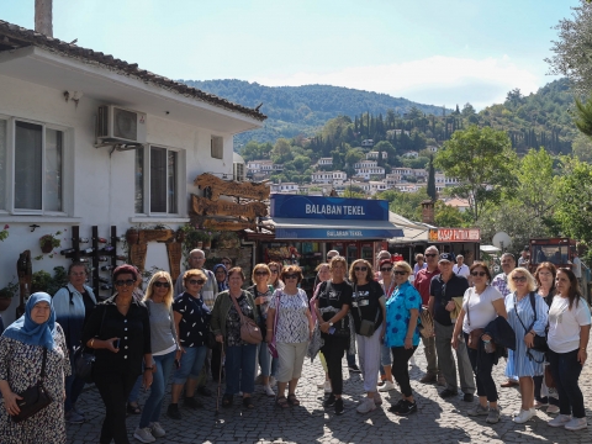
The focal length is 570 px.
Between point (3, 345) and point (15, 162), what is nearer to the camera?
point (3, 345)

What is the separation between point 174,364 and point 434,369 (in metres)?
3.57

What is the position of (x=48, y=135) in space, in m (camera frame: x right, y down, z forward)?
(-3.55, -1.25, 8.36)

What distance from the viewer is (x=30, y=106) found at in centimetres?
788

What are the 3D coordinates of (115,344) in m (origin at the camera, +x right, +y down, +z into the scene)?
(-1.51, 1.03, 4.85)

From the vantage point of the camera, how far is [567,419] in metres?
5.77

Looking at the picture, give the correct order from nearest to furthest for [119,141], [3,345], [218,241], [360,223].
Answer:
[3,345], [119,141], [218,241], [360,223]

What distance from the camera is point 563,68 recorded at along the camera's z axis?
36.5 ft

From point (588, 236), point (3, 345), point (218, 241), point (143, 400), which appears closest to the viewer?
point (3, 345)

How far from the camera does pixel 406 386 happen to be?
6282mm

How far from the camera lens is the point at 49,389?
434cm

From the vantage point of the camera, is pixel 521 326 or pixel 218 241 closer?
pixel 521 326

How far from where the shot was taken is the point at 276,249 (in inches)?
557

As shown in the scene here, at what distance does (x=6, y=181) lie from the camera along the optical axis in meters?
7.70

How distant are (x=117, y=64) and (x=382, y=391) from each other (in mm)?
5550

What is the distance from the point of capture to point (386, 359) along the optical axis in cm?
716

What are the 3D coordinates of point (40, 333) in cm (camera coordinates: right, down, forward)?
(-191, 83, 435)

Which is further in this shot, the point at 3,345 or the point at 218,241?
the point at 218,241

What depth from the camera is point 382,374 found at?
7.60 meters

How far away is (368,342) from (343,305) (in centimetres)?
50

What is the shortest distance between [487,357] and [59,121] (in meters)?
6.53

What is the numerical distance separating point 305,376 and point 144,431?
3124 mm

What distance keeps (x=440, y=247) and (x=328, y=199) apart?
39.3 feet
